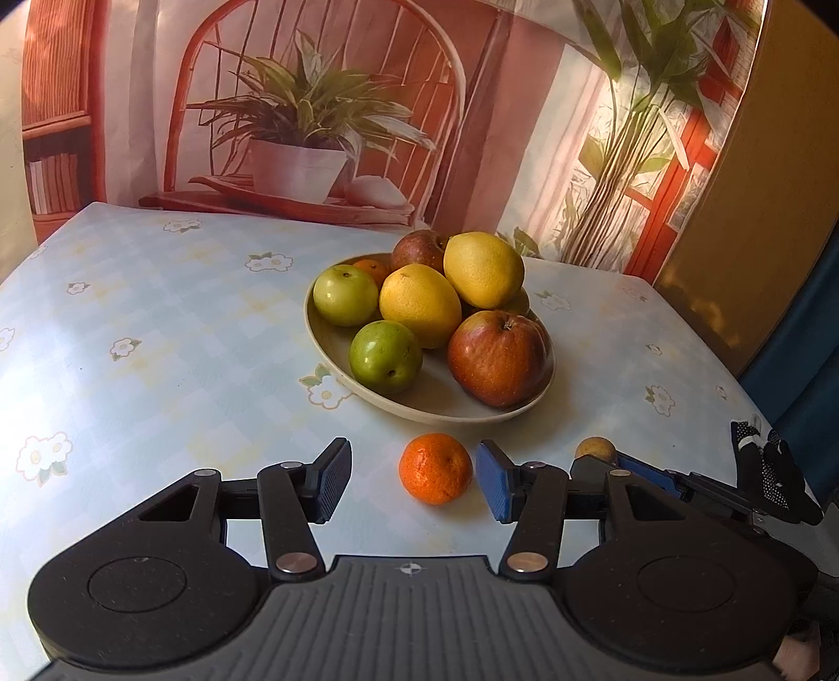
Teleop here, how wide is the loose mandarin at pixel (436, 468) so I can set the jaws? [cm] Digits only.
3.9
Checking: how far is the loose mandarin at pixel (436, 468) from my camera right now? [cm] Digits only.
19.2
